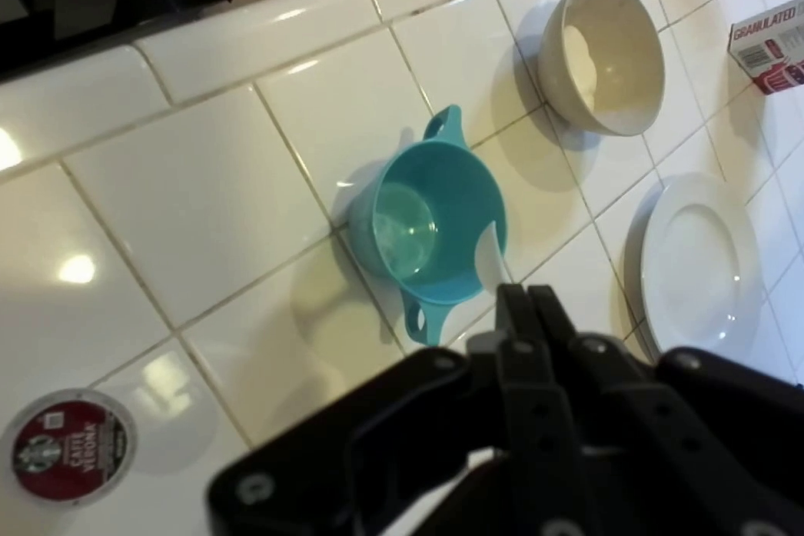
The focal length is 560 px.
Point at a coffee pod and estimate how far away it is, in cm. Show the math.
Location: (70, 447)
Opposite edges: (28, 406), (114, 486)
Size in the image = sqrt((114 - 28)**2 + (486 - 406)**2) = 117 px
Physical size ~ 4.8 cm
Distance from the camera = focal length * physical size / size in the image = 560 * 4.8 / 117 = 23.0 cm
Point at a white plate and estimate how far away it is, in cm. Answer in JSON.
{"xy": [702, 268], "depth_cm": 57.5}
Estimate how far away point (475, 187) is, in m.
0.359
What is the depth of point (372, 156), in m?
0.376
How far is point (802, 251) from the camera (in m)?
0.731
